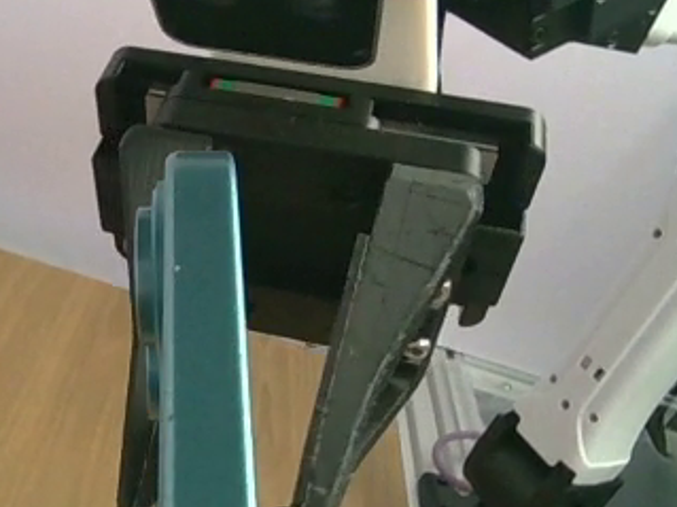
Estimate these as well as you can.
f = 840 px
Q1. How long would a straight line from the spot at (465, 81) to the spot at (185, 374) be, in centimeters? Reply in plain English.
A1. About 71.7 centimetres.

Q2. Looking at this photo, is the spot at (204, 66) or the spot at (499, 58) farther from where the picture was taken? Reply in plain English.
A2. The spot at (499, 58) is further away.

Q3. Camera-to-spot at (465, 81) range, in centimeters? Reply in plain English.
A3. 76.5 centimetres or so.

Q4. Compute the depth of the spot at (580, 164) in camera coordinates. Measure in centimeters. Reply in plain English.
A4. 81.1 centimetres from the camera.

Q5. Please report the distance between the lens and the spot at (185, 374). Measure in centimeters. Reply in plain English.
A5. 7.8 centimetres, roughly.

